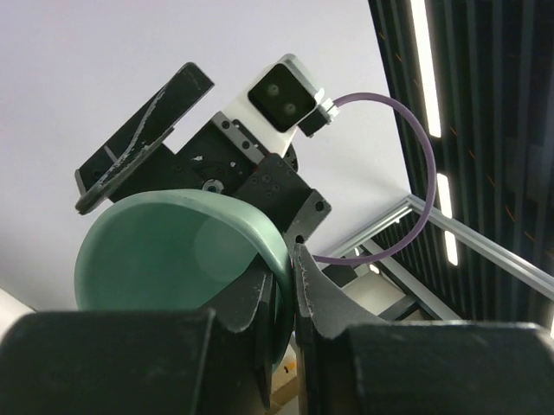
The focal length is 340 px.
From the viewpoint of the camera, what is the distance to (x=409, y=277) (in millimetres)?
4505

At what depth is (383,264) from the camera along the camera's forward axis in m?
4.728

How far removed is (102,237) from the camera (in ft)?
0.439

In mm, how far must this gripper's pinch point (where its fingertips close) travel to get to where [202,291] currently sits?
57

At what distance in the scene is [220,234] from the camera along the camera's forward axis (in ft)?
0.581

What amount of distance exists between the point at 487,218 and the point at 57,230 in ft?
9.454

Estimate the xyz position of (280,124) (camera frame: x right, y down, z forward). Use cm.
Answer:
(0.0, -6.4, 25.7)

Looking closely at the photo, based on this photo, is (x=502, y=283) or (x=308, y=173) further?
(x=502, y=283)

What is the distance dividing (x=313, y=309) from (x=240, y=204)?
0.064m

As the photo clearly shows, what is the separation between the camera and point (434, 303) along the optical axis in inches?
166.60

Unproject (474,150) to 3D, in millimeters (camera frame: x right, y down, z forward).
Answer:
(1354, -407, 2348)

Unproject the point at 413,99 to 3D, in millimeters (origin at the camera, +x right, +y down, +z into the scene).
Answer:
(1018, -836, 2595)

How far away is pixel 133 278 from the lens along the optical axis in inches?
6.06

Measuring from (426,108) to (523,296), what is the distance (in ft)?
5.862

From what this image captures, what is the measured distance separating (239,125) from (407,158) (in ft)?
10.593

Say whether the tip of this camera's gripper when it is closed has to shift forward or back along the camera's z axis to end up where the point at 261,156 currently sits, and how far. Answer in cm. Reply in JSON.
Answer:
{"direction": "forward", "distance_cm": 10.0}

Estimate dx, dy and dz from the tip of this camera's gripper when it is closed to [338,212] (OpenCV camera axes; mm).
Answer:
(160, -7, 803)

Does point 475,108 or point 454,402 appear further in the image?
point 475,108

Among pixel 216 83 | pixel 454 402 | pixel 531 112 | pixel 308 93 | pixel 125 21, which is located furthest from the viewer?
pixel 531 112

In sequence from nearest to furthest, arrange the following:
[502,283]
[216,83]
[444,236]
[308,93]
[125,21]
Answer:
1. [308,93]
2. [125,21]
3. [216,83]
4. [502,283]
5. [444,236]

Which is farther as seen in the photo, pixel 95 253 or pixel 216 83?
pixel 216 83

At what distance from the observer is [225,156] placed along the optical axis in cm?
25.0

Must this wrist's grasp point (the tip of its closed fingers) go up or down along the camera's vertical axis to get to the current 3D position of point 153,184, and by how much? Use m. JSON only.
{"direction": "up", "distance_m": 0.035}

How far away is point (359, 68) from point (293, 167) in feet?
1.777

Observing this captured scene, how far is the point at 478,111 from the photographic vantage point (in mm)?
2095

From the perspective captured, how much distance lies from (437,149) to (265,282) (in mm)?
2931

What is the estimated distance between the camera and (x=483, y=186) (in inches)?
97.47
